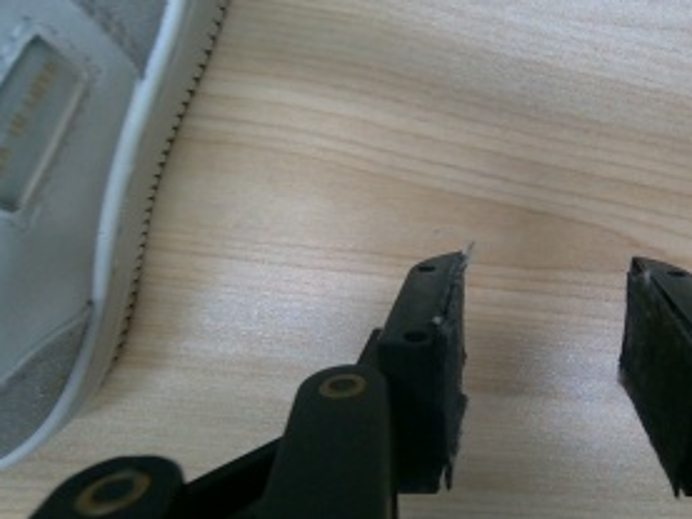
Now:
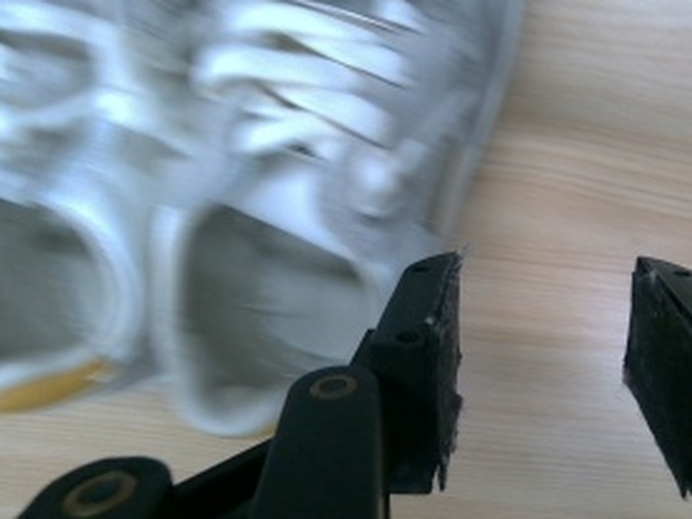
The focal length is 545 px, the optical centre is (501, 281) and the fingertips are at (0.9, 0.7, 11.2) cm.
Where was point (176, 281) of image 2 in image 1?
out of view
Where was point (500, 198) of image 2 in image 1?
[239, 171]
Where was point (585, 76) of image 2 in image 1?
out of view
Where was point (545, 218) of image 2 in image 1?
[308, 201]
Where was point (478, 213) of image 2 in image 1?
[206, 192]
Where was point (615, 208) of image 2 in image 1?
[408, 189]
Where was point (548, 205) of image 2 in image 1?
[310, 183]
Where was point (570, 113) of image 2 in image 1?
[334, 51]
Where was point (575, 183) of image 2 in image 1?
[347, 152]
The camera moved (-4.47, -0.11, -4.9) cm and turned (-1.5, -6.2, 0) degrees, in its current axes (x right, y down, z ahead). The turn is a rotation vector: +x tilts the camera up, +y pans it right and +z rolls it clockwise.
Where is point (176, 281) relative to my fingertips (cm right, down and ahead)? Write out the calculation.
In image 1: out of view, so can't triangulate
Estimated depth ≈ 14.8 cm
Right of the camera = (x - centre x) * depth / focal length = (176 - 501) * 14.8 / 545 = -8.8 cm
Down from the camera = (y - centre y) * depth / focal length = (281 - 281) * 14.8 / 545 = 0.0 cm
Offset = (right, down, depth) - fingertips = (-8.8, 0.0, 14.8) - (0.9, 0.7, 11.2) = (-9.7, -0.7, 3.6) cm
Between the fingers? no
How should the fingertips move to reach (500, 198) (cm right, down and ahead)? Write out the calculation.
In image 1: (239, 171)
Lens distortion: small
Corrected for the turn = (239, 171) rotated by (1.5, 6.2, 0) degrees = (307, 161)
Shift in x = 307 - 500 = -193 px
Pixels from centre = 307 - 501 = -194 px
Depth = (focal length * move right - pixels from centre * move ahead) / shift = (545 * (-4.47) - (-194) * (-4.9)) / (-193) = (-2436.15 - 950.6) / (-193) = -3386.75 / (-193) = 17.5 cm
Right of the camera = (x - centre x) * depth / focal length = (500 - 501) * 17.5 / 545 = 0.0 cm
Down from the camera = (y - centre y) * depth / focal length = (198 - 281) * 17.5 / 545 = -2.7 cm
Offset = (right, down, depth) - fingertips = (0.0, -2.7, 17.5) - (0.9, 0.7, 11.2) = (-0.9, -3.4, 6.3) cm
Between the fingers? no
